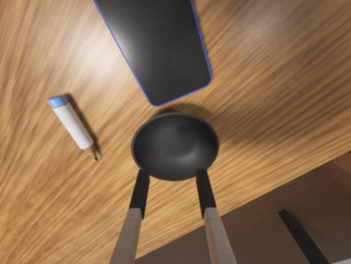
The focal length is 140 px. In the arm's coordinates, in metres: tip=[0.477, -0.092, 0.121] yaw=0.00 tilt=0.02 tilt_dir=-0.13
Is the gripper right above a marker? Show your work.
Marker: pixel (72, 124)
Where the gripper would land: (171, 129)
Offset right in the image ≈ -0.111 m
Offset up in the image ≈ 0.016 m
Image right, in the arm's axes = (cos(yaw), sin(yaw)) = (cos(0.00), sin(0.00)) = (1.000, 0.000)
Image up, in the arm's axes = (-sin(yaw), cos(yaw)) = (0.000, 1.000)
Move = offset right × image right + offset up × image up = -0.111 × (1.000, 0.000) + 0.016 × (0.000, 1.000) = (-0.111, 0.016) m
Goal = tip + move = (0.477, -0.092) + (-0.111, 0.016) = (0.366, -0.076) m
Length of the move = √((-0.111)² + 0.016²) = 0.112 m
Lined up (within 0.02 m)? 0.112 ≥ 0.02, so no
